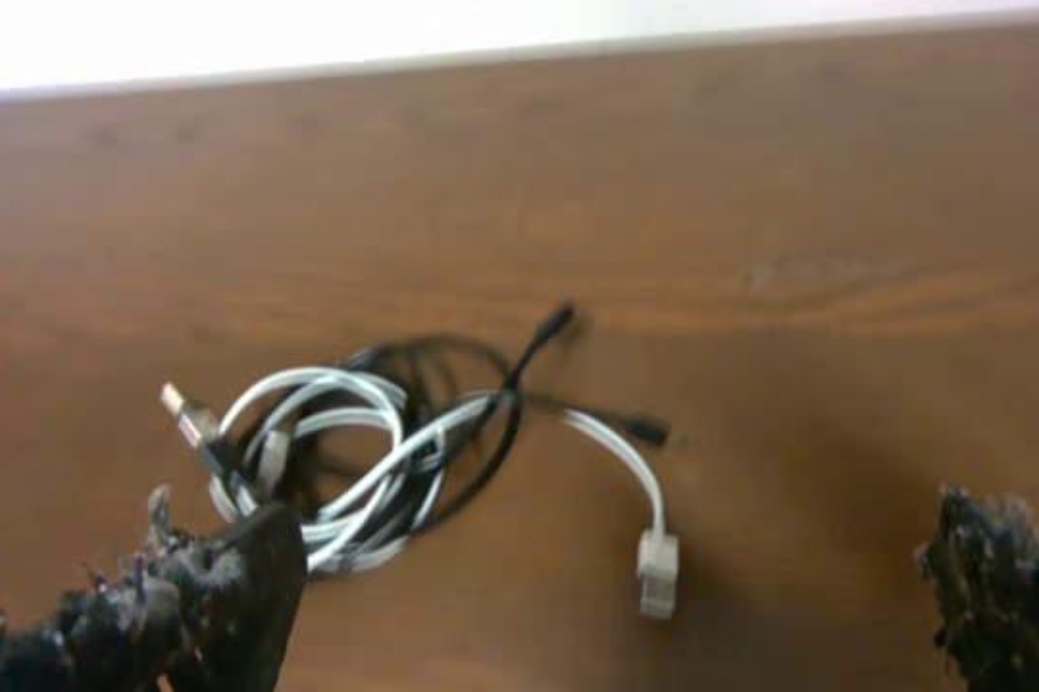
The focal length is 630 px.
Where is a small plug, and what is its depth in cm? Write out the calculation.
Position in the image: (658, 544)
Edge pixels: (658, 533), (658, 616)
Size in the image = 616 - 533 = 83 px
True size ~ 2.8 cm
Depth = focal length * true size / size in the image = 630 * 2.8 / 83 = 21.3 cm
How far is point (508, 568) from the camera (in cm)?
23.5
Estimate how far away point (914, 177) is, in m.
0.360
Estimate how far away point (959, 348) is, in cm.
27.6
